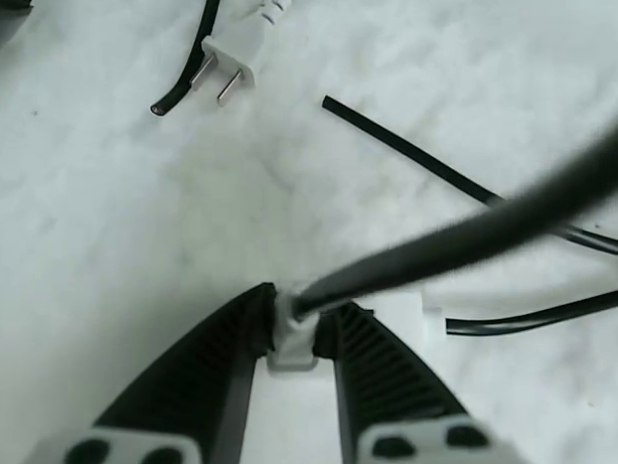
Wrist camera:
The spot at pixel (100,396) is less than 8cm from camera, true? Yes or no? -> no
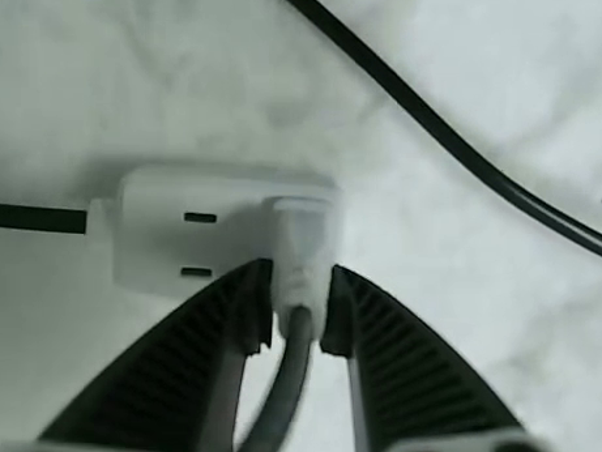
The spot at pixel (133,414) is less than 20cm from camera, true? Yes or no? -> yes
